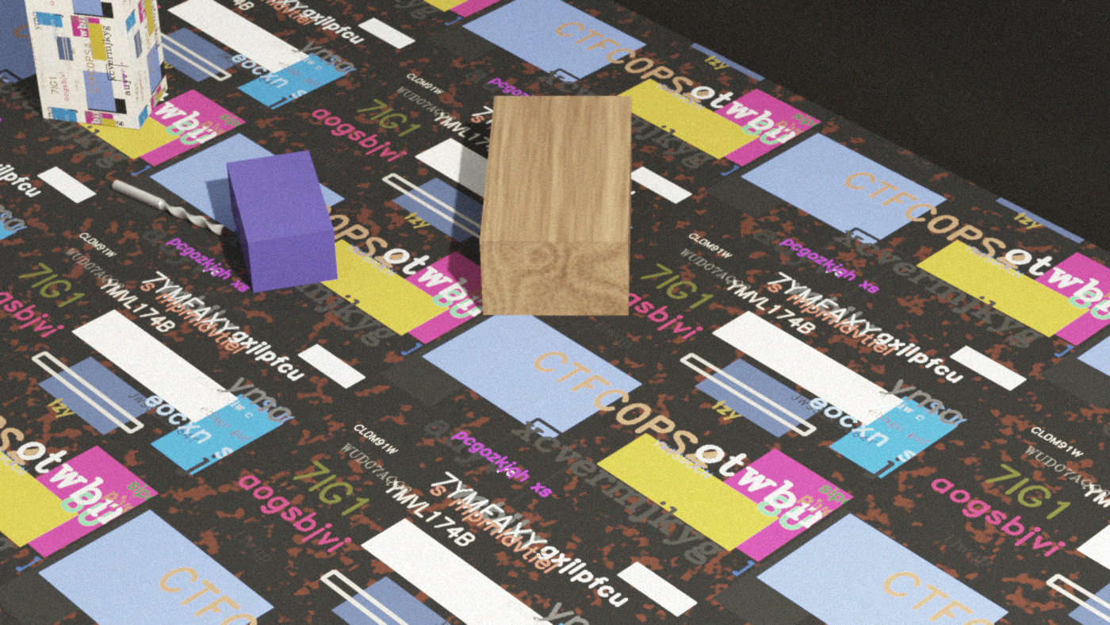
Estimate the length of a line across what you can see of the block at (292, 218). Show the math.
True size ≈ 3.9 cm
Edges: (236, 228), (328, 213)
Size in pixels = sqrt((328 - 236)^2 + (228 - 213)^2) = 93 px
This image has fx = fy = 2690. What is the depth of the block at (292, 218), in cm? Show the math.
Depth = focal length * true size / size in pixels = 2690 * 3.9 / 93 = 112.8 cm
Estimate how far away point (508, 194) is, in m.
1.116
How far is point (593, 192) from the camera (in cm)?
111.6
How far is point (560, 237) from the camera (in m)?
1.090
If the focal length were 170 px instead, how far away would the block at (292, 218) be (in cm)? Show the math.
Depth = focal length * true size / size in pixels = 170 * 3.9 / 93 = 7.1 cm
